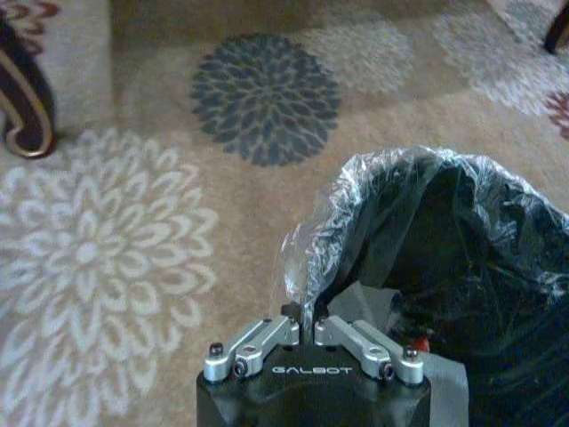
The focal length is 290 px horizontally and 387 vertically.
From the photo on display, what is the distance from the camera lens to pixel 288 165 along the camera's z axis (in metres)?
0.637

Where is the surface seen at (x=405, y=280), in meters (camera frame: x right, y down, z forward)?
(0.106, 0.044, 0.259)

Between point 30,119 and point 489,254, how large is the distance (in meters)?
0.698

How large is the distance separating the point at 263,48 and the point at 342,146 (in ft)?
1.033

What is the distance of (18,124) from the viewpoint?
512 mm

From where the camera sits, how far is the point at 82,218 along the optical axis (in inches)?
20.64

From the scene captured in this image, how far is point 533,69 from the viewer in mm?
923

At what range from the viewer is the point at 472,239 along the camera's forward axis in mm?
226

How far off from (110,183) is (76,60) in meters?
0.299

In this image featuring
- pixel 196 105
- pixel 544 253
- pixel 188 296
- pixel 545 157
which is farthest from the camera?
pixel 545 157

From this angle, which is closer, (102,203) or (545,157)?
(102,203)

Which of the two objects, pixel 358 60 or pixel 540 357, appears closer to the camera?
pixel 540 357

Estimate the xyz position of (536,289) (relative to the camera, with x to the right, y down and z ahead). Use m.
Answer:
(0.183, 0.042, 0.211)

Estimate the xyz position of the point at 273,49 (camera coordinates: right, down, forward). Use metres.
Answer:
(-0.041, -0.342, 0.794)

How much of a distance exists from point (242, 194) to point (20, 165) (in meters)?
0.424

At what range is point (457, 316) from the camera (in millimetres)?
251

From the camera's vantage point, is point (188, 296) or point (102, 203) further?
point (102, 203)

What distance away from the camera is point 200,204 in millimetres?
569

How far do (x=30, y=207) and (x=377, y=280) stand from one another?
0.608 meters

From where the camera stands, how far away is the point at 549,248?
0.202 m

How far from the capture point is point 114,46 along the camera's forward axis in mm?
717

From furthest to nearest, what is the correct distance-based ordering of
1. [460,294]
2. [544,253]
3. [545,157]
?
[545,157] > [460,294] > [544,253]

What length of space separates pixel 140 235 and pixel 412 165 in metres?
0.482
